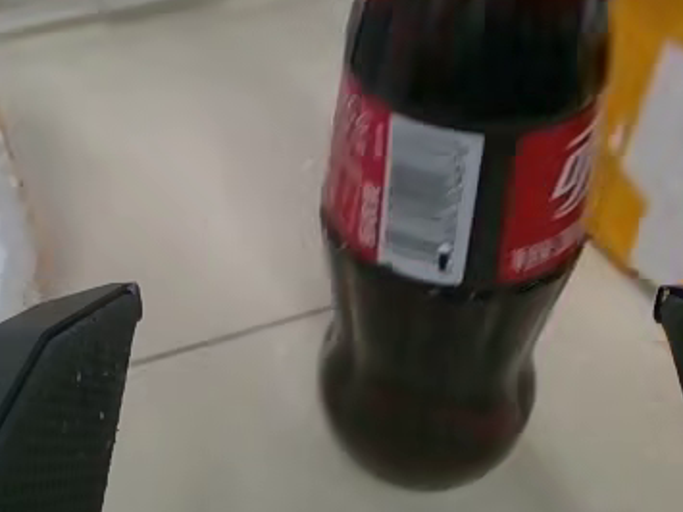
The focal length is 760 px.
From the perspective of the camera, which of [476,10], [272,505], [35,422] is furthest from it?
[272,505]

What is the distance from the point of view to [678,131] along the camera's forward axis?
0.212 meters

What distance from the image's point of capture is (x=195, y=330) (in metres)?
0.241

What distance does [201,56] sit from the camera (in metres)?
0.371

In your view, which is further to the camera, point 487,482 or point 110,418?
point 487,482

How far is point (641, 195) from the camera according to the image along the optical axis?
0.760 feet

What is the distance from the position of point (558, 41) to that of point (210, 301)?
0.516ft

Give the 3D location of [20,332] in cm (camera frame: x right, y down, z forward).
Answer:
(-3.3, 0.8, 7.8)

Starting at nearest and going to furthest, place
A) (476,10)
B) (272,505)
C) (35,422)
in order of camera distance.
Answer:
(35,422)
(476,10)
(272,505)

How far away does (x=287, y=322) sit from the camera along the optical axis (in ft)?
0.803

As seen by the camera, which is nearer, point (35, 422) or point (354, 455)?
point (35, 422)

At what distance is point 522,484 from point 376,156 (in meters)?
0.109

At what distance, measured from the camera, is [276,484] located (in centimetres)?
20.0

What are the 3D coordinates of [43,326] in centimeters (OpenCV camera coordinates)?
(-3.2, 0.7, 8.0)

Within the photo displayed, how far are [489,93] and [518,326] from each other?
55 mm

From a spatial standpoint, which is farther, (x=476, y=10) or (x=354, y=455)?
(x=354, y=455)

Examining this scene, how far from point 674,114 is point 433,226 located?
11.1cm

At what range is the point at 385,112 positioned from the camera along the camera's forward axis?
13.3 centimetres

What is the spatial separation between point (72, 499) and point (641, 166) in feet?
0.651

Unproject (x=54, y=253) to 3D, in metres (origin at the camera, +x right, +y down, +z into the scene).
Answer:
(-0.101, -0.001, 0.266)

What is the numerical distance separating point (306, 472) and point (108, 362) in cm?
12.2

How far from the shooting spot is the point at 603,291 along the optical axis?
25.8 cm

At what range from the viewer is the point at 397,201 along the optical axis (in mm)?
138
